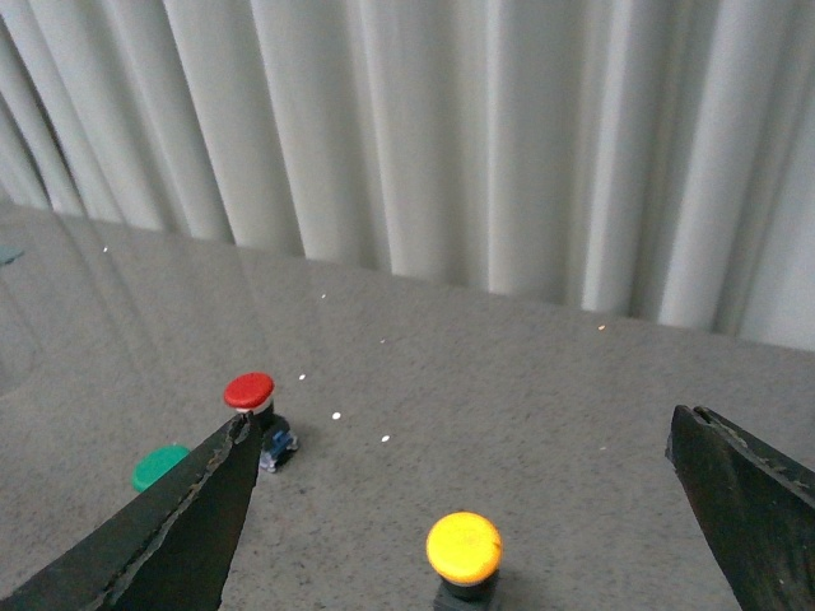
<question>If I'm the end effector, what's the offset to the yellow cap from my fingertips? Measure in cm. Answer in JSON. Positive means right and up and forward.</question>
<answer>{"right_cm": 2, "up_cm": -16, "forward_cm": 9}</answer>
